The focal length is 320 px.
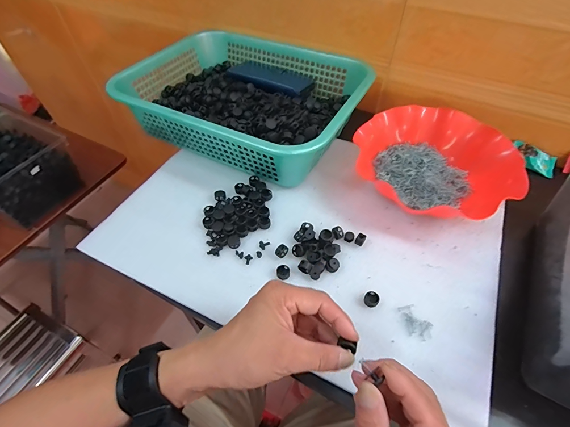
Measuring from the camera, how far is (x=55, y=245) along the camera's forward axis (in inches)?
34.56

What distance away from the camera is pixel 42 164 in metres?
0.72

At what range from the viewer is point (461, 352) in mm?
343

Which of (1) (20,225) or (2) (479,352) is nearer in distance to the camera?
(2) (479,352)

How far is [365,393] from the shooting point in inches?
8.81

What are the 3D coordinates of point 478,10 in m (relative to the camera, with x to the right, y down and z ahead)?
(0.285, -0.299, 0.464)

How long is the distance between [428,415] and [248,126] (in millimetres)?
419

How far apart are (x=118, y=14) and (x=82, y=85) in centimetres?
43.2

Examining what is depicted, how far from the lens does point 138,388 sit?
0.825 ft

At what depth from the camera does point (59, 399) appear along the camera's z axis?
263 millimetres

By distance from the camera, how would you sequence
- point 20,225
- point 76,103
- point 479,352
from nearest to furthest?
point 479,352
point 20,225
point 76,103

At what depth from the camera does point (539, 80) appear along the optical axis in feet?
1.59

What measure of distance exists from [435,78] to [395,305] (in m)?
0.42

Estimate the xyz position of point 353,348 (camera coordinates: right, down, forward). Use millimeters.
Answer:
(59, 116, 271)

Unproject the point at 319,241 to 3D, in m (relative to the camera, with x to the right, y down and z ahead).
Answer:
(0.046, 0.036, 0.415)

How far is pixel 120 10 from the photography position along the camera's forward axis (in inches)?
42.94

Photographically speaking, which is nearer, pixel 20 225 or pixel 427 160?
pixel 427 160

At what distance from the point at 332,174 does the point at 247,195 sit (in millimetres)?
145

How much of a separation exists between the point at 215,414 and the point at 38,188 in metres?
0.64

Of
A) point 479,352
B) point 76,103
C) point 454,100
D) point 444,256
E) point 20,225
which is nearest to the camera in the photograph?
point 479,352

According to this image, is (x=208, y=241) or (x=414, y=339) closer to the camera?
(x=414, y=339)

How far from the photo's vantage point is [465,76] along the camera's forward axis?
536 mm

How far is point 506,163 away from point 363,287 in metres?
0.28
